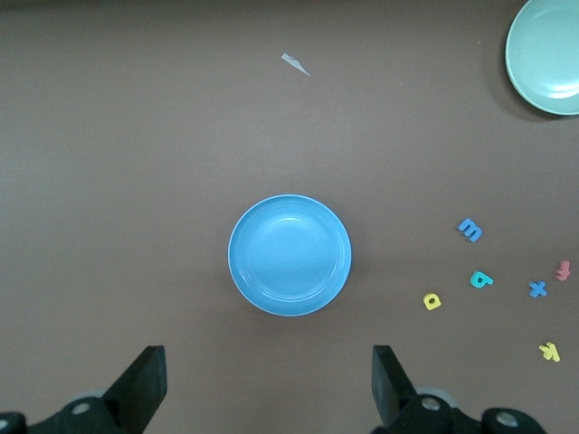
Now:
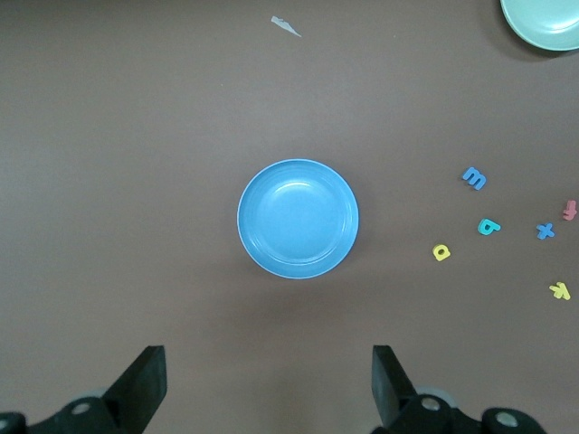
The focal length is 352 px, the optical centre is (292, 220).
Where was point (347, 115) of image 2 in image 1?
[349, 155]
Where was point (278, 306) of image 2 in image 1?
[261, 341]
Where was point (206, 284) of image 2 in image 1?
[190, 312]
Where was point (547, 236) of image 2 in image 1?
[540, 294]
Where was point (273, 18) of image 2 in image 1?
[284, 55]
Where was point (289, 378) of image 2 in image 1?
[265, 418]
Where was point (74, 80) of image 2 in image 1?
[80, 95]
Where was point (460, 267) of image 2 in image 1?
[450, 318]
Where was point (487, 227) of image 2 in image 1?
[479, 280]
